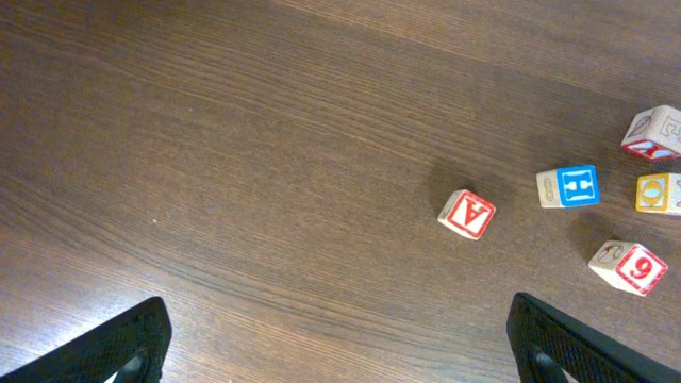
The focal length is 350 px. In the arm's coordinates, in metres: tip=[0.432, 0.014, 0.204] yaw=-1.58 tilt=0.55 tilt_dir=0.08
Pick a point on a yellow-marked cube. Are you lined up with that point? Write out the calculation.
Yellow-marked cube: at (658, 189)
Where the gripper would land: (352, 252)
Offset right in the picture ≈ 0.244 m
Offset up in the picture ≈ 0.054 m
Picture right, in the arm's axes = (cos(yaw), sin(yaw)) = (cos(-1.58), sin(-1.58)) = (-0.009, -1.000)
Picture up, in the arm's axes = (-sin(yaw), cos(yaw)) = (1.000, -0.009)
Move = offset right * picture right + offset up * picture up = 0.244 * (-0.009, -1.000) + 0.054 * (1.000, -0.009) = (0.052, -0.244) m
Goal = tip + move = (0.432, 0.014) + (0.052, -0.244) = (0.484, -0.230) m
Distance to move = sqrt(0.052^2 + (-0.244)^2) = 0.249 m
Lined up (within 0.02 m)? 0.249 >= 0.02, so no
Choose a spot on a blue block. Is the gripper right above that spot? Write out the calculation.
Blue block: at (578, 179)
Where the gripper would land: (352, 252)
Offset right in the picture ≈ 0.176 m
Offset up in the picture ≈ 0.062 m
Picture right, in the arm's axes = (cos(yaw), sin(yaw)) = (cos(-1.58), sin(-1.58)) = (-0.009, -1.000)
Picture up, in the arm's axes = (-sin(yaw), cos(yaw)) = (1.000, -0.009)
Move = offset right * picture right + offset up * picture up = 0.176 * (-0.009, -1.000) + 0.062 * (1.000, -0.009) = (0.060, -0.177) m
Goal = tip + move = (0.432, 0.014) + (0.060, -0.177) = (0.492, -0.163) m
Distance to move = sqrt(0.060^2 + (-0.177)^2) = 0.187 m
Lined up (within 0.02 m)? 0.187 >= 0.02, so no
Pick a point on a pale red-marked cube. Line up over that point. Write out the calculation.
Pale red-marked cube: at (625, 264)
Where the gripper would land: (352, 252)
Offset right in the picture ≈ 0.209 m
Offset up in the picture ≈ -0.004 m
Picture right, in the arm's axes = (cos(yaw), sin(yaw)) = (cos(-1.58), sin(-1.58)) = (-0.009, -1.000)
Picture up, in the arm's axes = (-sin(yaw), cos(yaw)) = (1.000, -0.009)
Move = offset right * picture right + offset up * picture up = 0.209 * (-0.009, -1.000) + (-0.004) * (1.000, -0.009) = (-0.006, -0.209) m
Goal = tip + move = (0.432, 0.014) + (-0.006, -0.209) = (0.426, -0.195) m
Distance to move = sqrt((-0.006)^2 + (-0.209)^2) = 0.209 m
Lined up to begin with (within 0.02 m)? 0.209 >= 0.02, so no
